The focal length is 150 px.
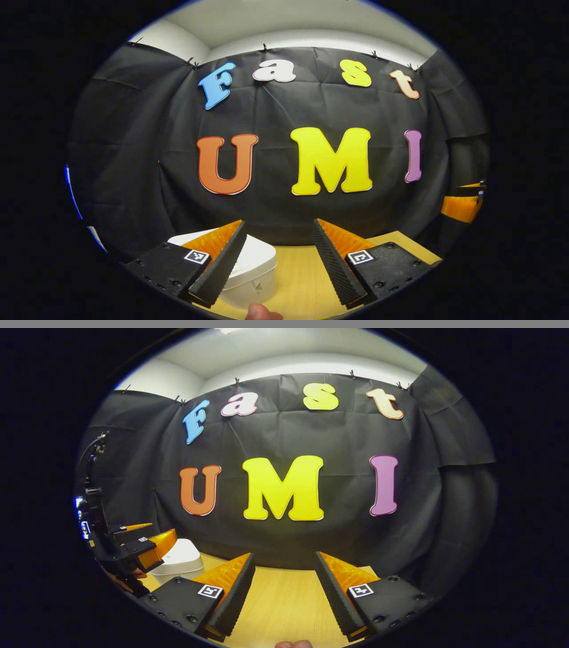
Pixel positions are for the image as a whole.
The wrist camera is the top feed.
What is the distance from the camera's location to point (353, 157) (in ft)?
1.731

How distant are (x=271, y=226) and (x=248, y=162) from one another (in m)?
0.317

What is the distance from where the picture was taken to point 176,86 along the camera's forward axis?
601 mm

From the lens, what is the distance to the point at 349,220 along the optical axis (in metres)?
0.521

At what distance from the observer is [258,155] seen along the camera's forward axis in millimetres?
564

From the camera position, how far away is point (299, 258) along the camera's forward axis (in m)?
0.475

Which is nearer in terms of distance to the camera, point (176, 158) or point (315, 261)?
point (315, 261)

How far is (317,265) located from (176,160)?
0.857 meters

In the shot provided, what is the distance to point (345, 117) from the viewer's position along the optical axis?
0.549 m

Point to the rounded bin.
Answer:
(253, 271)

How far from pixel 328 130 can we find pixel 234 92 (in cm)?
51.4

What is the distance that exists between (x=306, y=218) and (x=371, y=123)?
1.828 ft

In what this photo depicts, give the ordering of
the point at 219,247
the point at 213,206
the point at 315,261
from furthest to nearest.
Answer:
1. the point at 213,206
2. the point at 315,261
3. the point at 219,247

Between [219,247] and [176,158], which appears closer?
[219,247]

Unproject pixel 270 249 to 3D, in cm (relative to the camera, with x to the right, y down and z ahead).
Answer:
(-2.6, 20.0, 24.2)

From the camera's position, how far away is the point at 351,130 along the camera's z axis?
537 mm

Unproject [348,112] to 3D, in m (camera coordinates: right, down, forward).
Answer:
(0.290, -0.261, 0.550)

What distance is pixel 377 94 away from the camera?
21.67 inches
